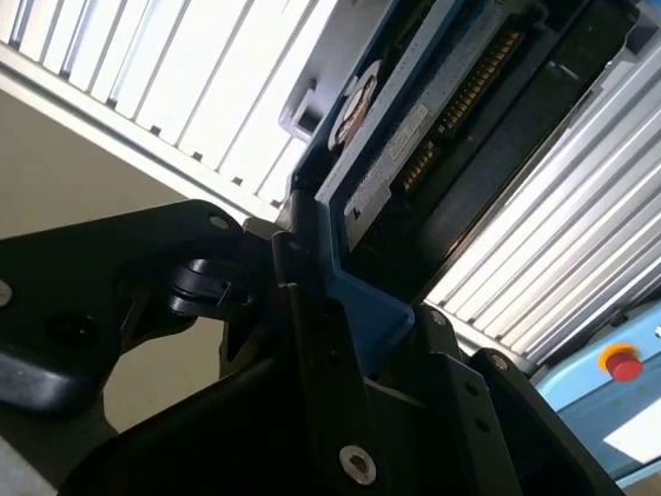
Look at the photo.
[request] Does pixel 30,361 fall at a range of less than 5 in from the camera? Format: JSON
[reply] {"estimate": true}
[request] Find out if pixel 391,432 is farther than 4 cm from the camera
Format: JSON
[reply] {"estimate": true}
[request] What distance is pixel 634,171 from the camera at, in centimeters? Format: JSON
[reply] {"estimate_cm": 41.2}
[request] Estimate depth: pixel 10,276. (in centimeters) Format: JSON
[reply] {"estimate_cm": 6.9}
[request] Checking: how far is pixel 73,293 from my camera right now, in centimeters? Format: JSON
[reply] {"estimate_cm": 7.2}
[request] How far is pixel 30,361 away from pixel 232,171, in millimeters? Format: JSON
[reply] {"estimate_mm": 365}
